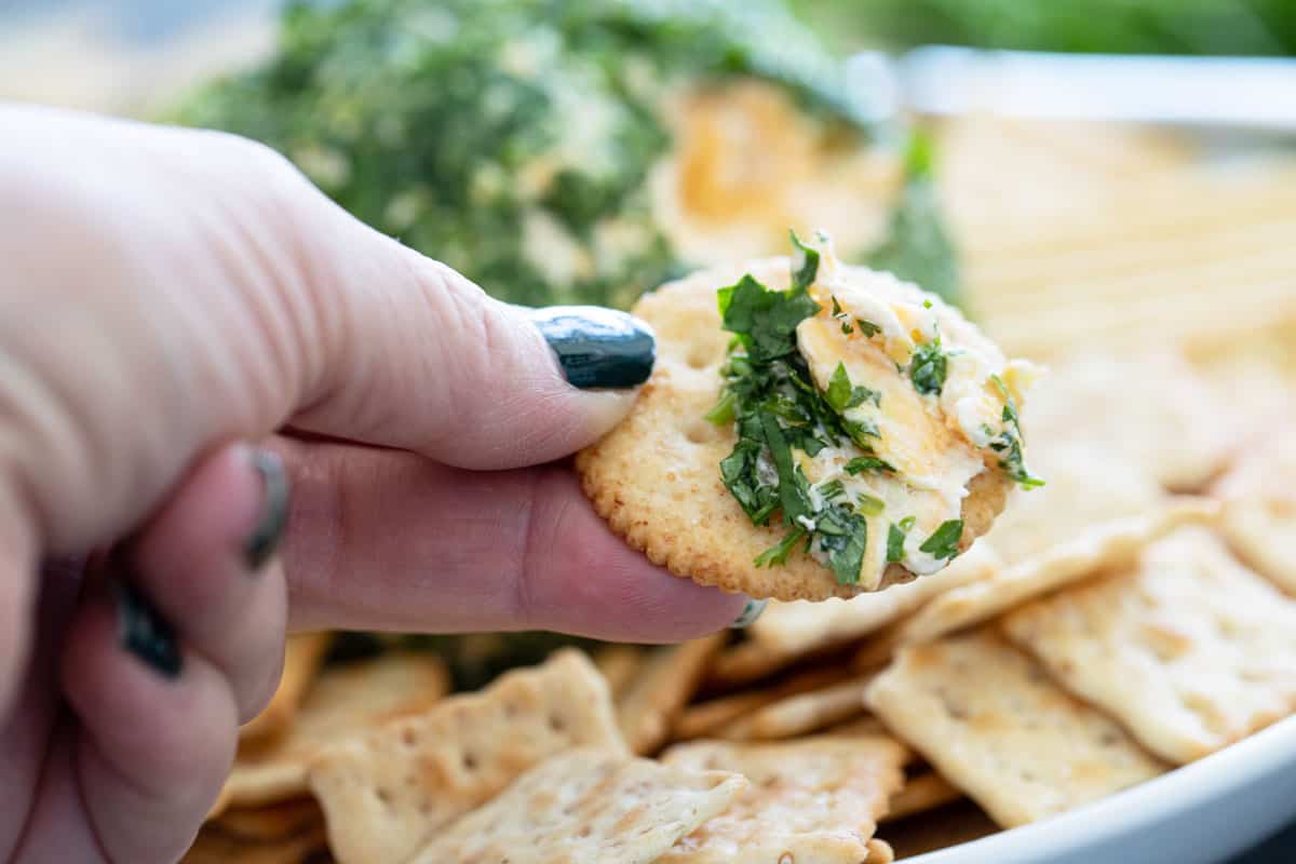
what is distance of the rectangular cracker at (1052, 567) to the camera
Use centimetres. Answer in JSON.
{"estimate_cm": 23.2}
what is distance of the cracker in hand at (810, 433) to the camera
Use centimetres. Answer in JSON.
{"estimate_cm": 19.4}
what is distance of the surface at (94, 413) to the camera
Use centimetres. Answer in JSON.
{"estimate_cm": 14.8}
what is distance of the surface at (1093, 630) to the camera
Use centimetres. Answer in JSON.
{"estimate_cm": 23.9}
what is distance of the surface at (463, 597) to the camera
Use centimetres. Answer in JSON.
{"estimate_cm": 21.1}
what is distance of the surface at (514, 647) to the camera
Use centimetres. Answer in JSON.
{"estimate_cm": 27.5}
